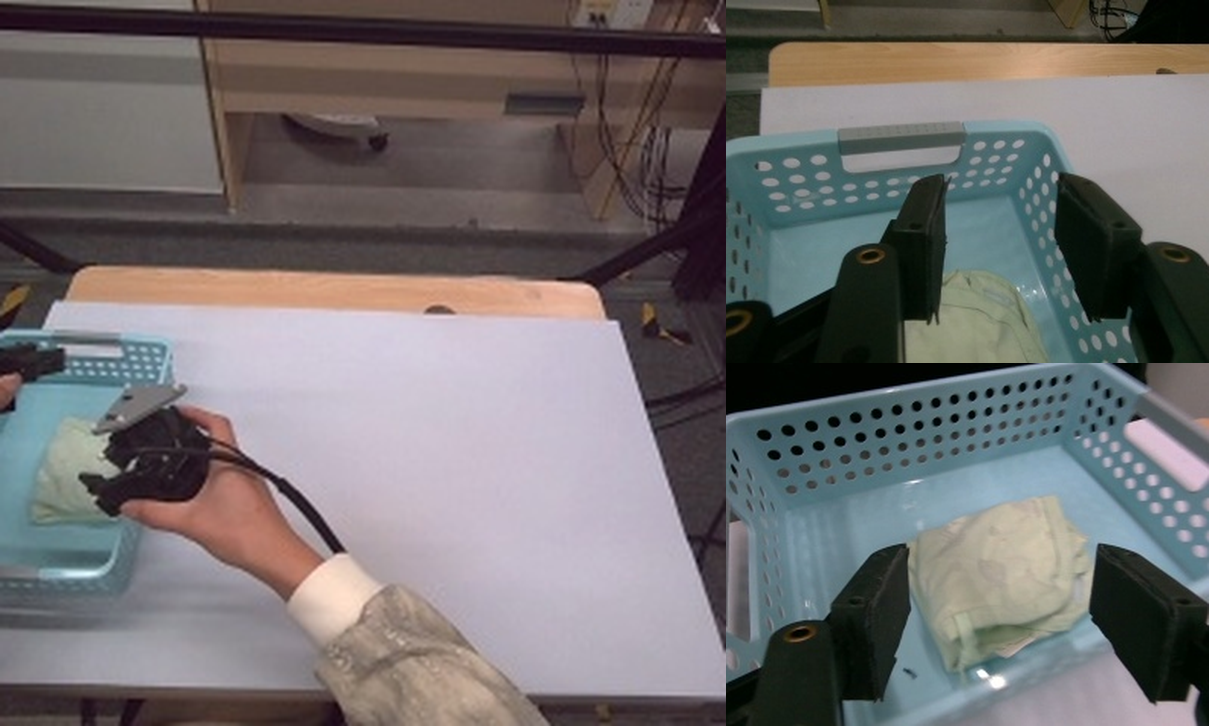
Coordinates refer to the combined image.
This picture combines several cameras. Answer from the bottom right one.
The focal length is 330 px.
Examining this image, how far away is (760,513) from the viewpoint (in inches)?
8.43

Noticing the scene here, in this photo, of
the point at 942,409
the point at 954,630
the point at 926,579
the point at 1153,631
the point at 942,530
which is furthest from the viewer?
the point at 942,409

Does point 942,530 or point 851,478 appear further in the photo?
point 851,478

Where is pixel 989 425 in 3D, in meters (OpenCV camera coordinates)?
(0.019, -0.103, 0.288)

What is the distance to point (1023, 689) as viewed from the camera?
0.19 metres

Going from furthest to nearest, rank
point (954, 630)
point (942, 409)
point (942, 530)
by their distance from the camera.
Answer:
point (942, 409) > point (942, 530) > point (954, 630)

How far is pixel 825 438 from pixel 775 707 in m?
0.22

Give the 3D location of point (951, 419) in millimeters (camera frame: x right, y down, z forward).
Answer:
(-13, -102, 270)

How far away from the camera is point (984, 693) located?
11.2cm

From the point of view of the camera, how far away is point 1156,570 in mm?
83

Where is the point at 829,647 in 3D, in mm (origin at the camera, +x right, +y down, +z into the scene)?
(-25, 19, 61)

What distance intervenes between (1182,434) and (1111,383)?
7.5 cm

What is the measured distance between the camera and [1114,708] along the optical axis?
18.4cm

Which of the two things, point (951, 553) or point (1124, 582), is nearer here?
point (1124, 582)

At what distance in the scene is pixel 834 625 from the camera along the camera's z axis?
2.71 inches

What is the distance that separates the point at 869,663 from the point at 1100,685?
16.8 centimetres

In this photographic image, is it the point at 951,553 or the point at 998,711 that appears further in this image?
the point at 951,553

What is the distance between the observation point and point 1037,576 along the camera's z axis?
21.7 cm

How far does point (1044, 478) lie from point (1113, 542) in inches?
3.36

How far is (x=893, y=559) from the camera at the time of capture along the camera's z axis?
0.09 metres

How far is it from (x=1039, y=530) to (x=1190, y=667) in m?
0.17

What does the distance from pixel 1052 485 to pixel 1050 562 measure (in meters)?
0.10

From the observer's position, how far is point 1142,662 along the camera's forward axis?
3.02 inches
